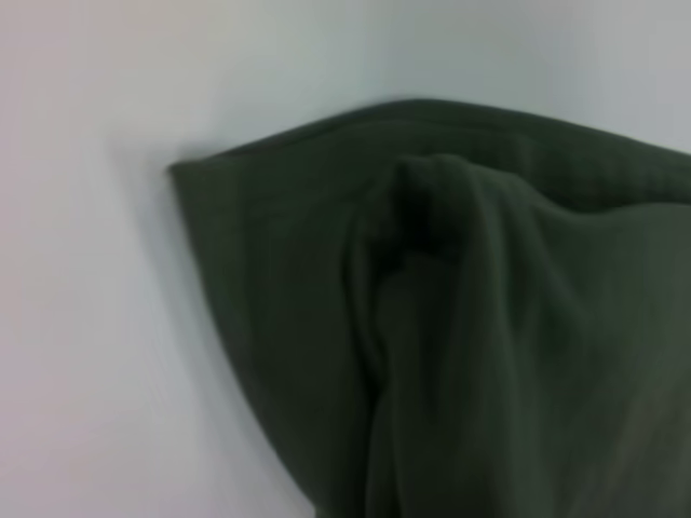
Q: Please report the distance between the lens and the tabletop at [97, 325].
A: 17.0 cm
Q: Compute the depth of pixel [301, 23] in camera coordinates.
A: 20.7 cm
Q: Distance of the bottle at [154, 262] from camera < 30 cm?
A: No bottle in this image
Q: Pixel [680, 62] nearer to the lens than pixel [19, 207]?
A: No
